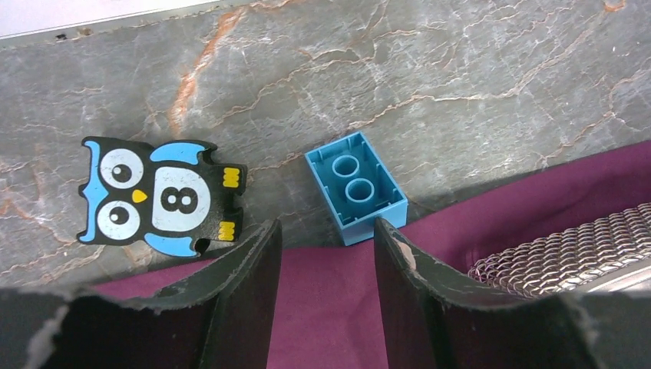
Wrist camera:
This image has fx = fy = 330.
**Question:** how far is the blue block at x=355, y=187 away from the gripper tips
Answer in centimetres.
**Answer:** 2.2

